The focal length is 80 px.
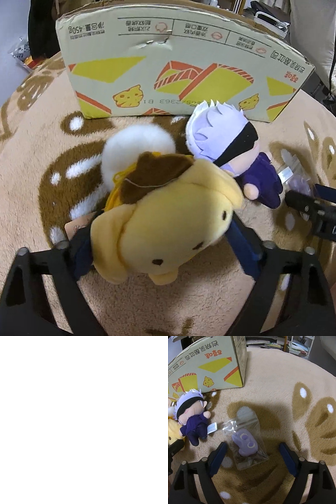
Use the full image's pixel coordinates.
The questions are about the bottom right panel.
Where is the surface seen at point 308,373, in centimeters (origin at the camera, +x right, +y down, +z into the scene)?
(16.3, -13.5, 15.6)

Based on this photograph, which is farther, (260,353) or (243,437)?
(260,353)

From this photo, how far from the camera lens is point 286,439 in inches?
4.37

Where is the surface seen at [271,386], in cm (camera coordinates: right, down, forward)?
(3.8, -6.6, 14.3)

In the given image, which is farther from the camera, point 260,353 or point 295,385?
point 260,353

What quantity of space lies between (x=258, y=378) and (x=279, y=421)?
10.2 cm

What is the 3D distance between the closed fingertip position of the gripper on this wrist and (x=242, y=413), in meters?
0.053

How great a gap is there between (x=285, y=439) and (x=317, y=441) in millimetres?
67

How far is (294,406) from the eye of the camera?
0.126 meters

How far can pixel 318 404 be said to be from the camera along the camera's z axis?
12.2cm

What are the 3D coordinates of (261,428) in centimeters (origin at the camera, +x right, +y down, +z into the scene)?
(1.4, 1.2, 12.0)

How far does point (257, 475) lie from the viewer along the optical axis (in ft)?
0.324

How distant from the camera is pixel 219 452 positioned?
0.087m

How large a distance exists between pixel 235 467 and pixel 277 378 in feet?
0.620

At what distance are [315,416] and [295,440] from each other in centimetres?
6.5

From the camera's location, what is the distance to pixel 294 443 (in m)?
0.107

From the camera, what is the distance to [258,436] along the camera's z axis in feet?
0.372

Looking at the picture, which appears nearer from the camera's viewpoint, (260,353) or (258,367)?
(258,367)

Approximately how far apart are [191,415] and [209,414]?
0.034 metres

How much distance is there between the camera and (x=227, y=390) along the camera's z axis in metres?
0.149

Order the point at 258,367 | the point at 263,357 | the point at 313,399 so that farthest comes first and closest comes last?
the point at 263,357 → the point at 258,367 → the point at 313,399

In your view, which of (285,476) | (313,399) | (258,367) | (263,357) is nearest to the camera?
(285,476)

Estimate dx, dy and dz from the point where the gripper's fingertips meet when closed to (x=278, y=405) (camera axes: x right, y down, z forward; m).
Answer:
(0.042, -0.065, 0.001)

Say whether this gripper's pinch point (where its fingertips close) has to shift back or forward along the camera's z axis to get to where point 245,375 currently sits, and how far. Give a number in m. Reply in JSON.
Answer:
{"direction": "forward", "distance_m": 0.033}

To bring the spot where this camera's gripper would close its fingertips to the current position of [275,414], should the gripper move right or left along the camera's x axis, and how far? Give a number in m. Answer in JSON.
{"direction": "right", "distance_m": 0.034}

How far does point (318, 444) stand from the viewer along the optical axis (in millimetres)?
99

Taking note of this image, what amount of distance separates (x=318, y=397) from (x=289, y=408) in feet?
0.298
